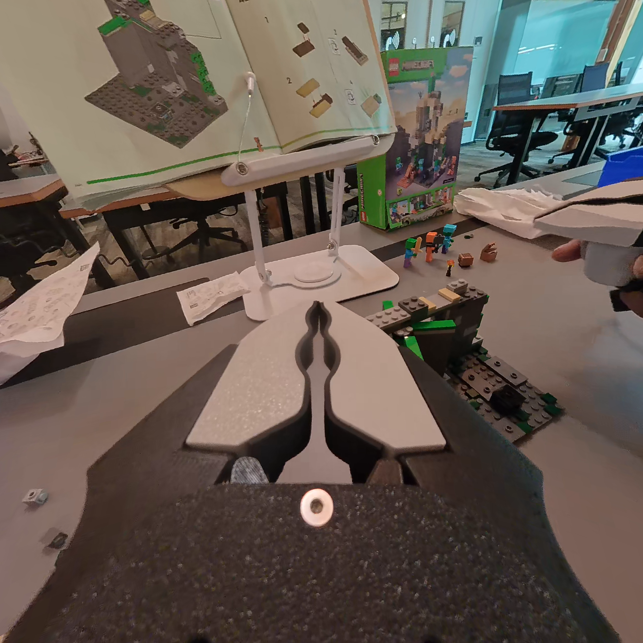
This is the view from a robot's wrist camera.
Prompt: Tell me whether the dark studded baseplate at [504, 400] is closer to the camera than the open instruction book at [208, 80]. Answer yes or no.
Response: yes

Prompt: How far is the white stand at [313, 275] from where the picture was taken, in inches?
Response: 16.2in

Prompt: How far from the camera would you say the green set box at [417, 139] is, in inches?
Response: 19.1in

